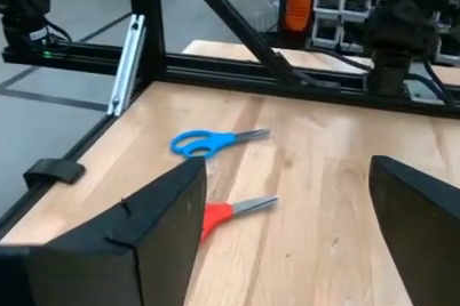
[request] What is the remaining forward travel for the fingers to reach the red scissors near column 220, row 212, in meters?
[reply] 0.199 meters.
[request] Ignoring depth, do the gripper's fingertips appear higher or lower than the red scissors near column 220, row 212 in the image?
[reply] Higher.
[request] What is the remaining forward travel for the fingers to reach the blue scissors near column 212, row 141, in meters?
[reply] 0.314 meters.
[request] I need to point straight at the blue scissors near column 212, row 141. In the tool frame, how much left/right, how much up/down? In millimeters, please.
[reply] Left 59 millimeters, down 142 millimeters.
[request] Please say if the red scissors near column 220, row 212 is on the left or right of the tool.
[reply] Left.
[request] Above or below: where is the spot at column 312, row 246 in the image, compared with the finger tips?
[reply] Below.
